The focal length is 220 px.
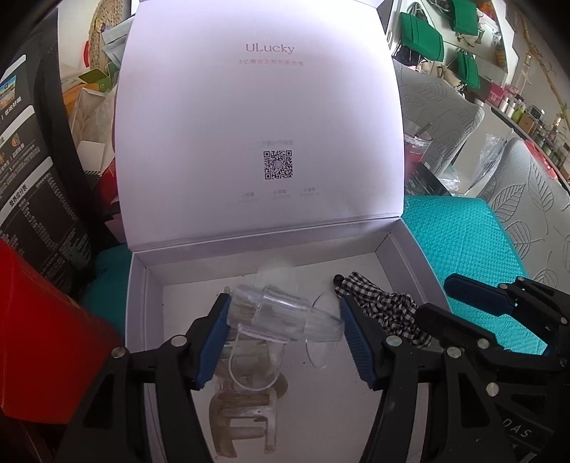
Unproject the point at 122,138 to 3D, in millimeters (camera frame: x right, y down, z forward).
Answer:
(-106, -67, 103)

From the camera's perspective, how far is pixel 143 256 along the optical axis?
13.1 cm

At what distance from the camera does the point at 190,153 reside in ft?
0.389

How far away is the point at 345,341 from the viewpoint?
159 millimetres

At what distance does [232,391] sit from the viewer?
2.93 inches

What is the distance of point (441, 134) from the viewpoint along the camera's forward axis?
0.476 m

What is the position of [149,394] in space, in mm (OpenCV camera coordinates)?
(-83, 95, 91)

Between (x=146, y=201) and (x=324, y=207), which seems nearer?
(x=146, y=201)

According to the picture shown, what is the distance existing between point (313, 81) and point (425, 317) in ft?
0.545

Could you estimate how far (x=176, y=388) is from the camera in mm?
50

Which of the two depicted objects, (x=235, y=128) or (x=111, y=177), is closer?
(x=235, y=128)

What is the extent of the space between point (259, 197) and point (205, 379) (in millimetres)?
108

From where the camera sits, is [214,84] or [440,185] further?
[440,185]

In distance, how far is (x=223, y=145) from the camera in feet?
0.401

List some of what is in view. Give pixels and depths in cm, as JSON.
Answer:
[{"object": "open white cardboard box", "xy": [143, 285], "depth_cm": 13.0}]

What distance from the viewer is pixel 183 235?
13.3cm

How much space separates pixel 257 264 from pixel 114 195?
14.5 cm

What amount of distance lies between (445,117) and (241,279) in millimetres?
722
